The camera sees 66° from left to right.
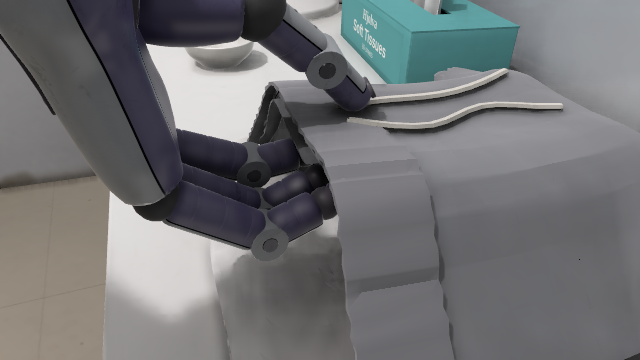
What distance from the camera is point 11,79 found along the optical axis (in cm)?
160.0

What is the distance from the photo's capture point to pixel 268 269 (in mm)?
276

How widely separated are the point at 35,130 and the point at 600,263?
6.144 ft

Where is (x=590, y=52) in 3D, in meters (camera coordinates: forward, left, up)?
(0.483, -0.265, 0.125)

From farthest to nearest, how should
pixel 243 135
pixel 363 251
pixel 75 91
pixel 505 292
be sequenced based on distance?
pixel 243 135 → pixel 505 292 → pixel 363 251 → pixel 75 91

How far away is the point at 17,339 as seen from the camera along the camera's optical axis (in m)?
1.233

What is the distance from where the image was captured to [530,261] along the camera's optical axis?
0.205 meters

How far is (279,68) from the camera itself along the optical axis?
0.580m

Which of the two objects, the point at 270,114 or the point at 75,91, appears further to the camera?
the point at 270,114

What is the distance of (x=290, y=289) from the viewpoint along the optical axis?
26.5 centimetres

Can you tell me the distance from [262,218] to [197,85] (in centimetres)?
36.3

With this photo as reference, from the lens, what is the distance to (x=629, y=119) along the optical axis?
45.3 cm

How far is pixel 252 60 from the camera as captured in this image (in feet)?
1.971

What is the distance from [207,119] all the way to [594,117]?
32.7 centimetres

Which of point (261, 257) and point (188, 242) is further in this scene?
point (188, 242)

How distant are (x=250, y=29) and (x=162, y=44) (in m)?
0.034

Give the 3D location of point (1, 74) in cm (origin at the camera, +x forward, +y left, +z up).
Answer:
(158.3, 102.3, 33.9)

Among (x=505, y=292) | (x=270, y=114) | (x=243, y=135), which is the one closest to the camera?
(x=505, y=292)

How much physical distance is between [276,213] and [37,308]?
137.2 cm

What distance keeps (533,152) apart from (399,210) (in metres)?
0.077

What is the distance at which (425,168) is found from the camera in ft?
0.658

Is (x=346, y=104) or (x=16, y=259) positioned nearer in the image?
(x=346, y=104)

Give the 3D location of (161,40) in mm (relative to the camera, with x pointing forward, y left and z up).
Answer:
(186, 60, 53)
